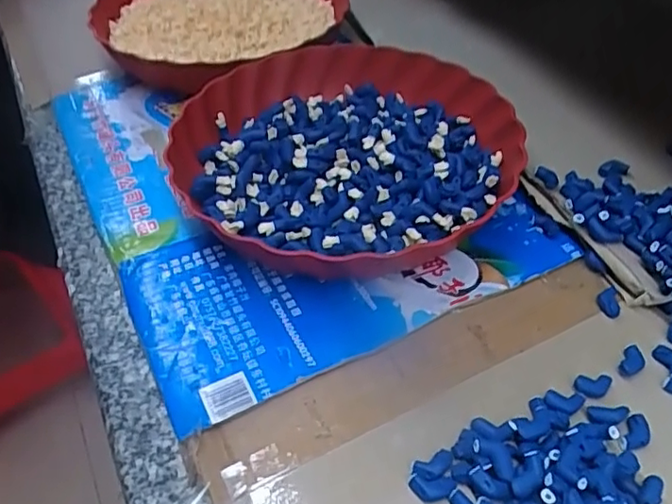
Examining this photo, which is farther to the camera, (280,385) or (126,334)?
(126,334)

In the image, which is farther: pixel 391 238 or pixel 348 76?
pixel 348 76

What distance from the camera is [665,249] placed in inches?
14.07

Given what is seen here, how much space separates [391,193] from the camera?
402mm

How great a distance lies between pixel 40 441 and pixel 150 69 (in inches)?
37.00

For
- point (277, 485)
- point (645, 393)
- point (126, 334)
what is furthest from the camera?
point (126, 334)

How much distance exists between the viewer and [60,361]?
1.150m

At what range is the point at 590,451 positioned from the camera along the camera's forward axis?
287 millimetres

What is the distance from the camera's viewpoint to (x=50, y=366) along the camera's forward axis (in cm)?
114.5

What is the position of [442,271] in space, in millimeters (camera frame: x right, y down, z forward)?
(70, 13, 390)

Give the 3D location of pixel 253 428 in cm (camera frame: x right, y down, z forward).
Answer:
(-4.4, 9.4, 31.7)

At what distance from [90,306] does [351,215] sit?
0.600 ft

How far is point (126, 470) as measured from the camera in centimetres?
31.1

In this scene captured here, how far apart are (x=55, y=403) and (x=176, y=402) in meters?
0.997

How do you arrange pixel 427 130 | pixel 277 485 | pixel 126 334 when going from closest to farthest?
pixel 277 485, pixel 126 334, pixel 427 130

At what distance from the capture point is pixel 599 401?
0.321m

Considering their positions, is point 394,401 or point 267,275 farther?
point 267,275

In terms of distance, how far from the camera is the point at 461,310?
37.1 centimetres

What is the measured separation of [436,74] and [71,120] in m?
0.361

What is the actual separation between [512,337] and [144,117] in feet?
1.258

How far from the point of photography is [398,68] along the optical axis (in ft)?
1.745

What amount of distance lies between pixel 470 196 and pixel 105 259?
0.257 metres

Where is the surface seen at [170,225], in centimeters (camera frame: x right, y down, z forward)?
(-11.9, -1.9, 42.7)
